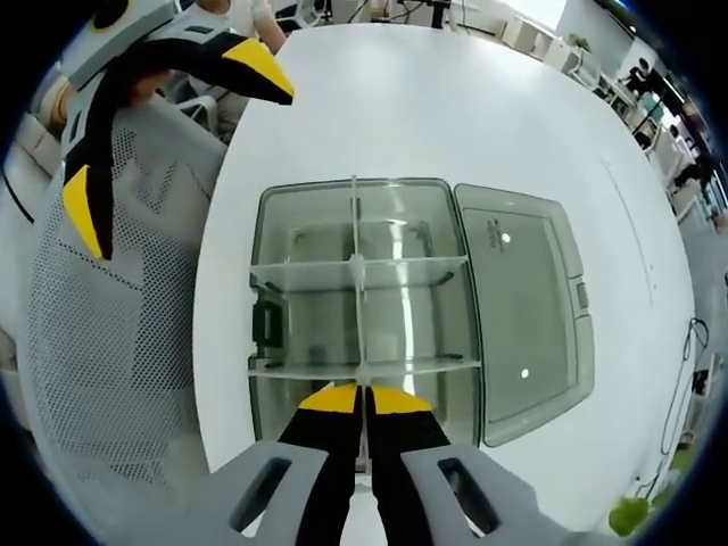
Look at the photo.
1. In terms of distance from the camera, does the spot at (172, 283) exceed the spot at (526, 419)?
Yes.
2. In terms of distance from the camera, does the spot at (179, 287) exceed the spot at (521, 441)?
Yes.
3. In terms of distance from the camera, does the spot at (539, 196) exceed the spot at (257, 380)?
Yes.
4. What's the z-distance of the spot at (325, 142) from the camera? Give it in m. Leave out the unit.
0.206
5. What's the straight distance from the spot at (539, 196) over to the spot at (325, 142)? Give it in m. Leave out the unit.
0.225
